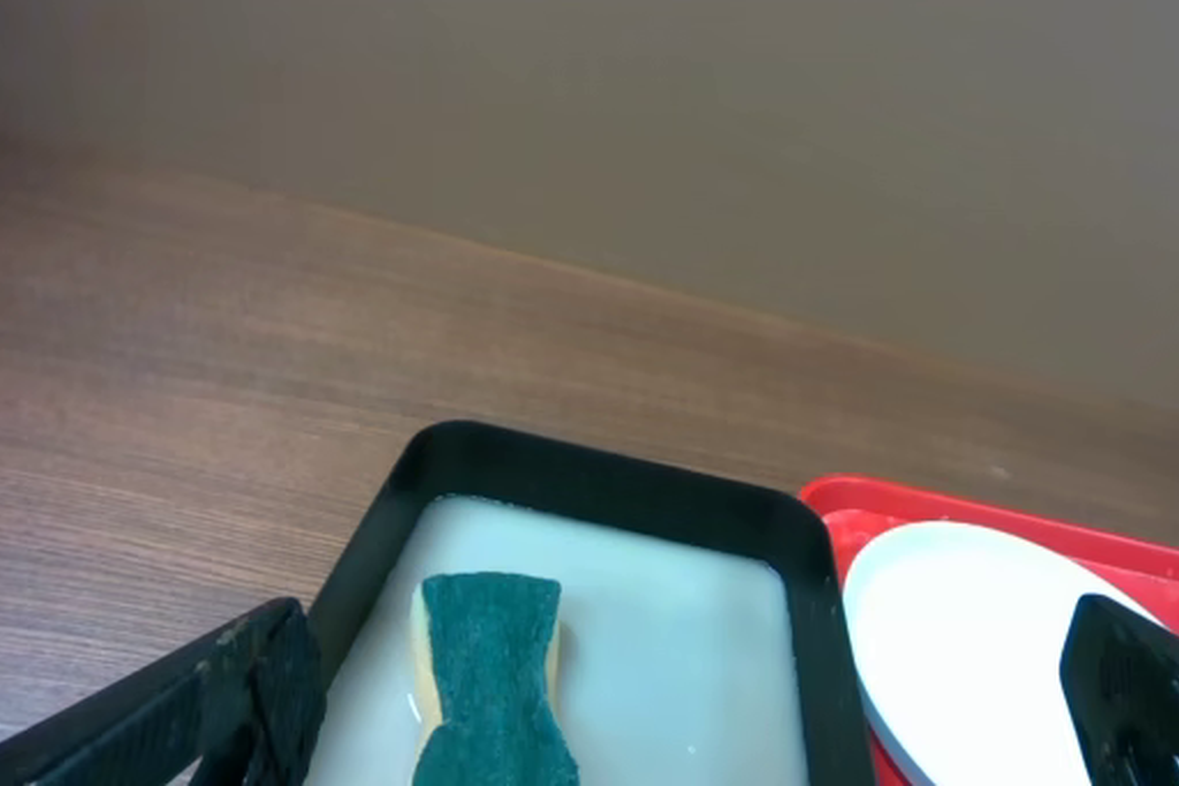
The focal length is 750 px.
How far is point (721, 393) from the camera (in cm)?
50.3
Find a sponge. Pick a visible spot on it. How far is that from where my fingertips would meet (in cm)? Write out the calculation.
Where the fingertips would meet: pixel (684, 637), depth: about 9.5 cm
Sponge: pixel (484, 616), depth: about 25.9 cm
Forward = object depth - fingertip depth = 25.9 - 9.5 = 16.4 cm
Right of the fingertips: about -7.1 cm
Down from the fingertips: about 5.1 cm
Total distance = sqrt(forward^2 + right^2 + down^2) = sqrt(16.4^2 + (-7.1)^2 + 5.1^2) = 18.6 cm
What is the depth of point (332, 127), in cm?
56.4
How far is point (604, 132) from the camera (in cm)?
56.1
